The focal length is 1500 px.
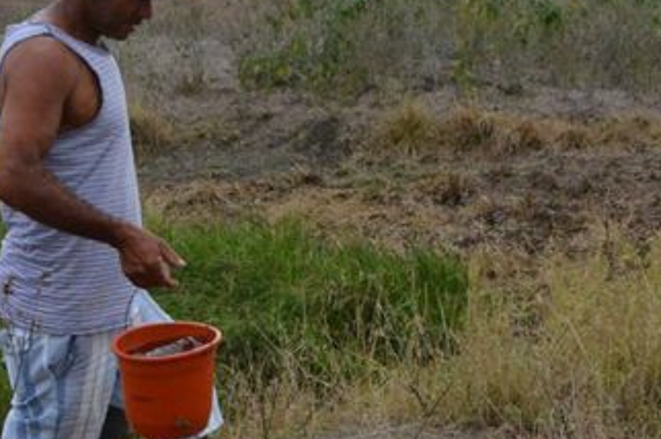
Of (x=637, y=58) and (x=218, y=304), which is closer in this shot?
(x=218, y=304)

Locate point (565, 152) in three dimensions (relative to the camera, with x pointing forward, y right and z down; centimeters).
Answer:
(1048, 165, -47)

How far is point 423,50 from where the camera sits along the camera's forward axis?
529 inches

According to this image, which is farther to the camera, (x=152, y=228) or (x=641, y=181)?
(x=641, y=181)

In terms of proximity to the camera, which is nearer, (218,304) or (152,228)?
(218,304)

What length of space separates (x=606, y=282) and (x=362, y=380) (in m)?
1.22

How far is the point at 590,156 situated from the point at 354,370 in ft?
15.9

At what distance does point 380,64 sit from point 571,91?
5.49 ft

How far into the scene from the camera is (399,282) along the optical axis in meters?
6.68

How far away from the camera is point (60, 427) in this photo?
335 centimetres

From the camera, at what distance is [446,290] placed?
267 inches

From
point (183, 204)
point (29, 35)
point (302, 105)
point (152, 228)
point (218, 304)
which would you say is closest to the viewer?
point (29, 35)

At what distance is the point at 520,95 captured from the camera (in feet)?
41.3

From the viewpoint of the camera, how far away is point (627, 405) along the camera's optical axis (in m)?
4.90

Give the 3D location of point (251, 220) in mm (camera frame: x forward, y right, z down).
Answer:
(7873, -415, 5)

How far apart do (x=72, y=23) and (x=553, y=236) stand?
17.1ft

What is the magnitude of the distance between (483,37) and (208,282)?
759 centimetres

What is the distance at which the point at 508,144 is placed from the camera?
10554 mm

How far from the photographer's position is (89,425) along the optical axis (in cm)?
338

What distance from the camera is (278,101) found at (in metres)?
12.4

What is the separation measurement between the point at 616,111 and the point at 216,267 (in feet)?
19.9

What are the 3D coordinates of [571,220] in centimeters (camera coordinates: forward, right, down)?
(852, 137, 1)

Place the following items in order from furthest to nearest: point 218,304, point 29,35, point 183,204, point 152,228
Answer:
point 183,204 > point 152,228 > point 218,304 > point 29,35
